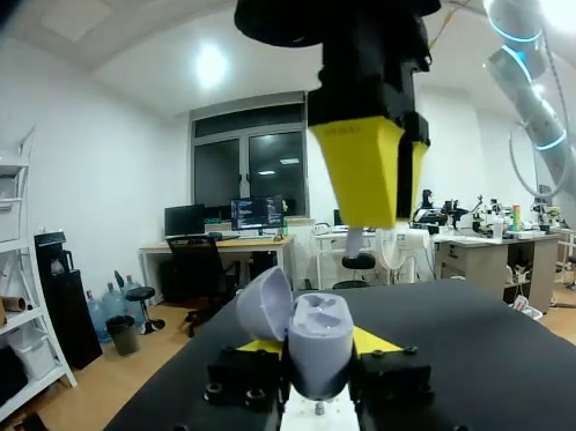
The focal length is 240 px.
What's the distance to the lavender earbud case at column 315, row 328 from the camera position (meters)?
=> 0.08
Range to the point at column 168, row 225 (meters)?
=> 2.65
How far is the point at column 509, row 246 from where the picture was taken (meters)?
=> 1.23
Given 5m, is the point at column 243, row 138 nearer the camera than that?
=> Yes
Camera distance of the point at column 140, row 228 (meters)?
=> 2.40
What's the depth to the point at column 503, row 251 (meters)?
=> 1.08
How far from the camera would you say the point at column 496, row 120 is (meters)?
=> 2.15
